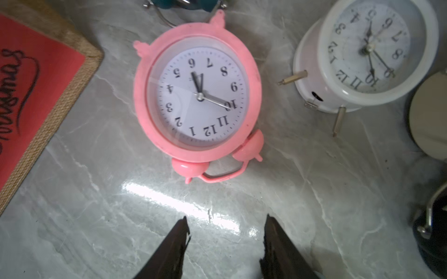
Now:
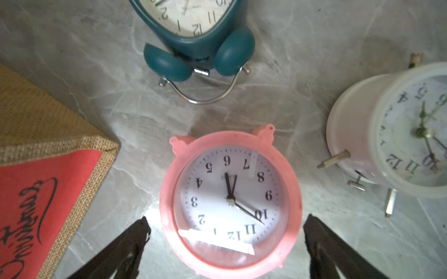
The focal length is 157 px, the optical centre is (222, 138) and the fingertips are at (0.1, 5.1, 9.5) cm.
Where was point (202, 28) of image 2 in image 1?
out of view
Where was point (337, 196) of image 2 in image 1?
[297, 124]
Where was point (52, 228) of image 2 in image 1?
[32, 122]
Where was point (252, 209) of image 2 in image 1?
[221, 102]
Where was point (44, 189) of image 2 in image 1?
[26, 67]
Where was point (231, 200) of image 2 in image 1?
[201, 94]
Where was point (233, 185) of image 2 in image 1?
[201, 84]
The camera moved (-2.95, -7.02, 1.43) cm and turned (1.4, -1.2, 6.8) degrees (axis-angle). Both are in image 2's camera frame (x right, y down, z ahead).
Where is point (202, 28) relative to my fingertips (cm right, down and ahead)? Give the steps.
In image 1: out of view, so can't triangulate
Depth ~ 10.6 cm
Right of the camera ~ -1.4 cm
Down from the camera ~ -7.0 cm
From the fingertips = (right, down, depth) - fingertips = (-1.4, -7.0, 10.6) - (0.1, 5.1, 9.5) = (-1.5, -12.1, 1.1) cm
If I closed now, would that point be between the fingertips? no
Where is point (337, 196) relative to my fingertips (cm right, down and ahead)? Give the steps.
In image 1: (297, 124)
Lens distortion: small
With the camera's turn undone = (297, 124) rotated by (-1.4, 1.2, -6.8) degrees = (299, 119)
Disparity in y = 119 - 196 = -77 px
Pixels from centre = 119 - 138 = -19 px
Depth = (focal length * move down - pixels from centre * move ahead) / disparity = (157 * (-7.02) - (-19) * 1.43) / (-77) = (-1102.14 - (-27.17)) / (-77) = -1074.97 / (-77) = 14.0 cm
Right of the camera ~ 10.4 cm
Down from the camera ~ 4.8 cm
From the fingertips = (right, down, depth) - fingertips = (10.4, 4.8, 14.0) - (0.1, 5.1, 9.5) = (10.3, -0.3, 4.5) cm
If I closed now, would that point be between the fingertips? no
